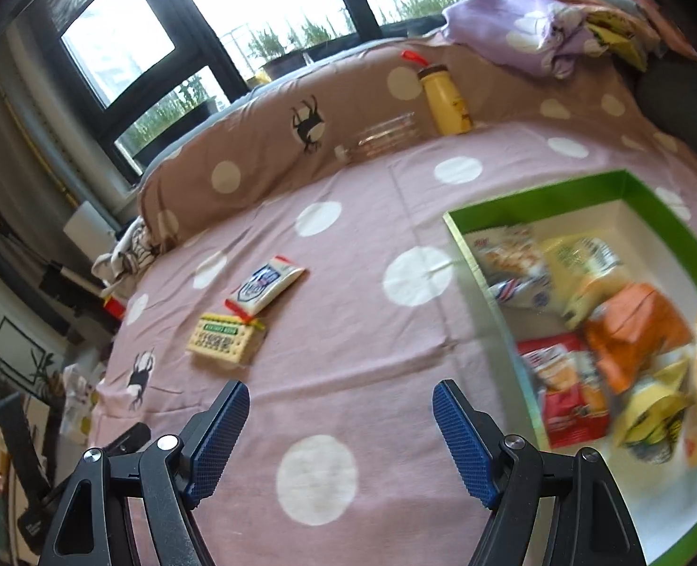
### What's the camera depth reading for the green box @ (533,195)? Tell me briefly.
Somewhere near 0.193 m.

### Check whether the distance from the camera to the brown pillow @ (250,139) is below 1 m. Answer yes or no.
Yes.

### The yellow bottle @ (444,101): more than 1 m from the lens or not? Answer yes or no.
No.

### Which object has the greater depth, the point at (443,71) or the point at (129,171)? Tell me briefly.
The point at (129,171), by depth.

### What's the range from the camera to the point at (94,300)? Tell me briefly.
About 0.986 m from the camera.

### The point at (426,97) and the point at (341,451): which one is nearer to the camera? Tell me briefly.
the point at (341,451)

